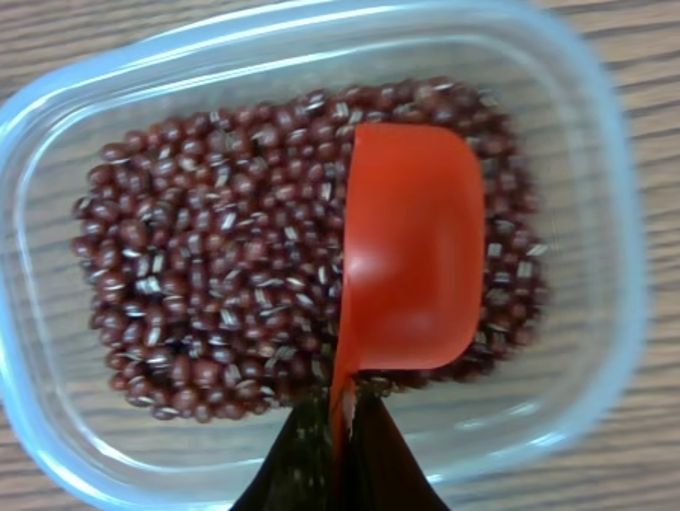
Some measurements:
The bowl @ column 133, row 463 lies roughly 15 centimetres from the fingertips.
